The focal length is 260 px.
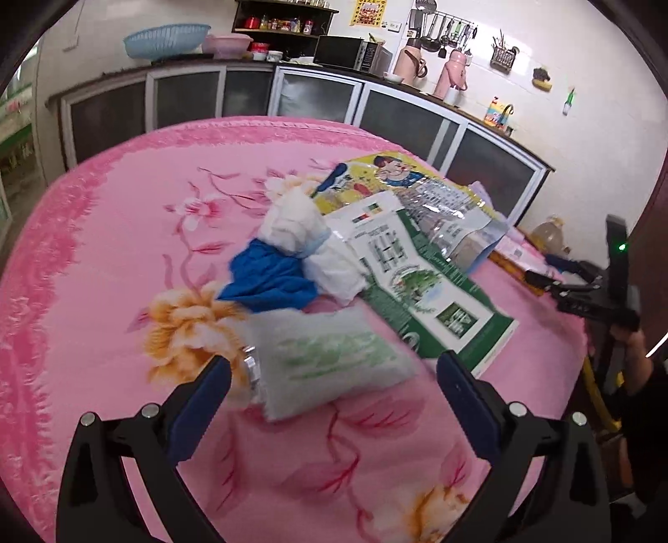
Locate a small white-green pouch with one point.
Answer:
(329, 359)

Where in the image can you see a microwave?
(350,52)

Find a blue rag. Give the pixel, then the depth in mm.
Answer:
(272, 280), 152 mm

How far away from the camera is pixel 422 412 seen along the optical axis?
0.463 feet

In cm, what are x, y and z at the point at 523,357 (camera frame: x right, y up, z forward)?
(18.5, -7.2, 19.3)

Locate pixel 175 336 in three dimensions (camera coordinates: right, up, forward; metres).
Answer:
(-0.100, -0.033, 0.137)

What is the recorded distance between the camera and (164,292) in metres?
0.154

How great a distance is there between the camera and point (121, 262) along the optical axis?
0.157m

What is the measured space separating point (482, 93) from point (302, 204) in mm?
1942

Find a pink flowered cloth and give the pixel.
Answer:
[104,233]

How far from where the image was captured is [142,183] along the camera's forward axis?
0.780 feet

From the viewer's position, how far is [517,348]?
0.200 meters

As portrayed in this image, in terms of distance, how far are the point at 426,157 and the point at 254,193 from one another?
1.297 m

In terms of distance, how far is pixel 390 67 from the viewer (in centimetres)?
130.0

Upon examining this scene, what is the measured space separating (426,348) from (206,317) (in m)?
0.150

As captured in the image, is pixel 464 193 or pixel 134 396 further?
pixel 464 193

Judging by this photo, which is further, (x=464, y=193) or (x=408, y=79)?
(x=408, y=79)

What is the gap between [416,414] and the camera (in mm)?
140

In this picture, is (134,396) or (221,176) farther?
(221,176)

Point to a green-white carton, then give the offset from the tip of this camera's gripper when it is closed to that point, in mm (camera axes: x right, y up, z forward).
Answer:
[422,284], offset (74, 34, 76)

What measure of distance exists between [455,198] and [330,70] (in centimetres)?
150.4

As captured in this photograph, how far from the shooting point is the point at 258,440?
0.365ft

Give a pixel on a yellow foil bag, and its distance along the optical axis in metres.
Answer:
[400,183], 0.266 metres
